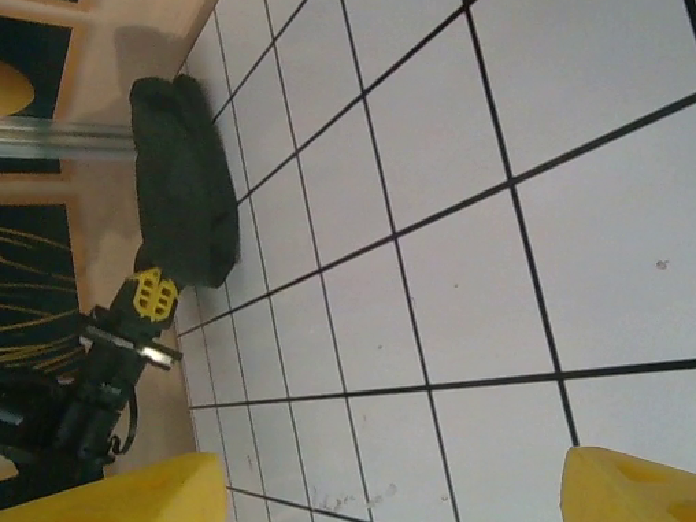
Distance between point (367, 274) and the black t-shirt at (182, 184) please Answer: Roughly 10.8 inches.
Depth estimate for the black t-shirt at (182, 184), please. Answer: Around 22.3 inches.
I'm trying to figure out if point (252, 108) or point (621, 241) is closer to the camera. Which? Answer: Point (621, 241).
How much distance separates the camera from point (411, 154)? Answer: Somewhere near 13.2 inches.
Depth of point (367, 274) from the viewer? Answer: About 15.1 inches from the camera.
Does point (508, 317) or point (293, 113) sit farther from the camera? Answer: Point (293, 113) is farther.
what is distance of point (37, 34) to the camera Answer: About 23.5 inches from the camera.
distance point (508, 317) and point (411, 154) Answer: Just about 4.7 inches.
